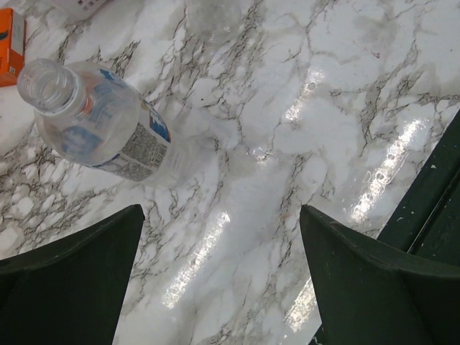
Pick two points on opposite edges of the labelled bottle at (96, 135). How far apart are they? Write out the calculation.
Physical size: about 6.3 cm
Edge pixels: (76, 162), (132, 88)
Size in the image = sqrt((132 - 76)^2 + (162 - 88)^2) = 93 px
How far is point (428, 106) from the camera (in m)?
0.32
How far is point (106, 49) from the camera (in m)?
0.38
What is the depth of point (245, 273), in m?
0.30
